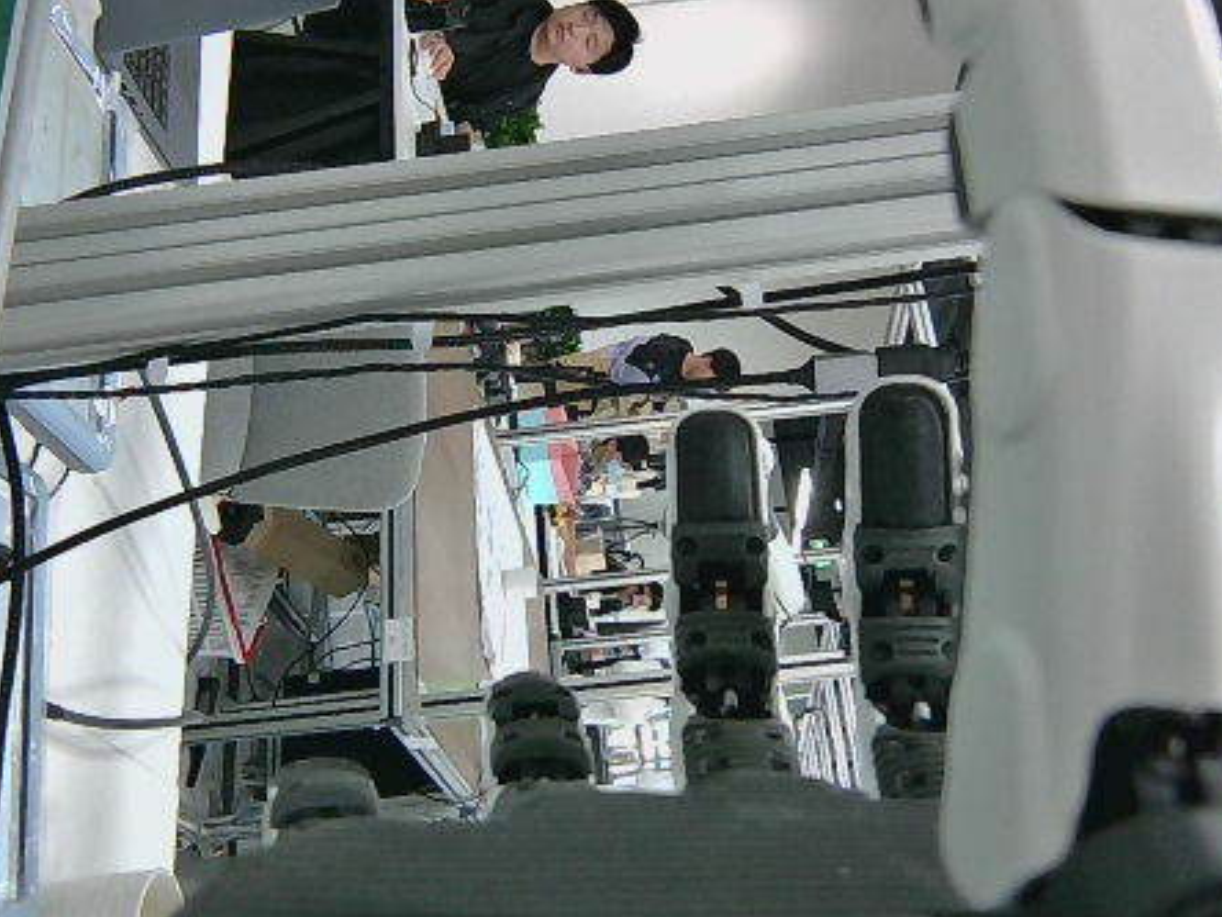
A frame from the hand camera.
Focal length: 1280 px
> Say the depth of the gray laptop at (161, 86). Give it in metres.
In this image, the depth of the gray laptop at (161, 86) is roughly 1.264m.
